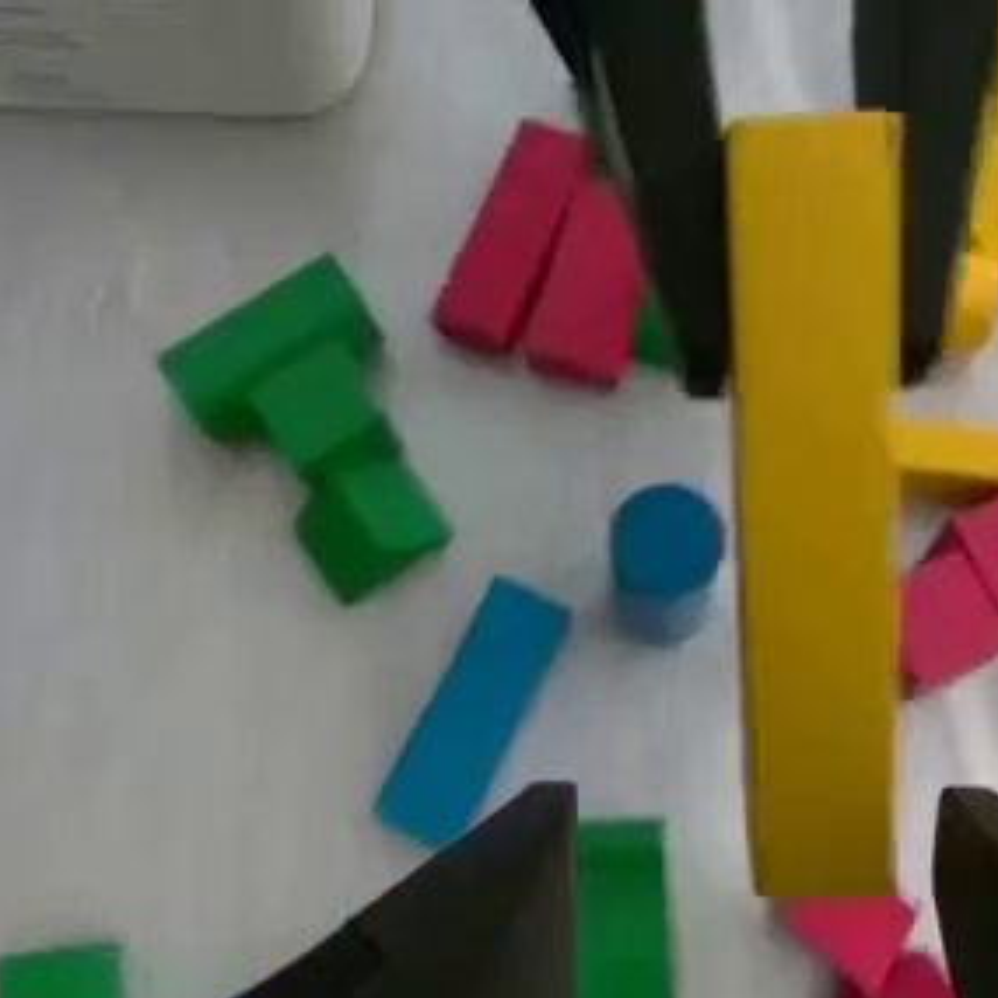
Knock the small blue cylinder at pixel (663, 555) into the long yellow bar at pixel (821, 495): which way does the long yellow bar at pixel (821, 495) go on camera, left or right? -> Right
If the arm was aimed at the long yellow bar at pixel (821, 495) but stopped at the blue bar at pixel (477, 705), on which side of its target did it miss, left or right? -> Left
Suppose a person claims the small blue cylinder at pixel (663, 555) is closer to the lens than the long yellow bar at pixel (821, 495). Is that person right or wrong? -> Wrong
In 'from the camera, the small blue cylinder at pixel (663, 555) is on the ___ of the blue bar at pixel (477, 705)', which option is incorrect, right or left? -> Left
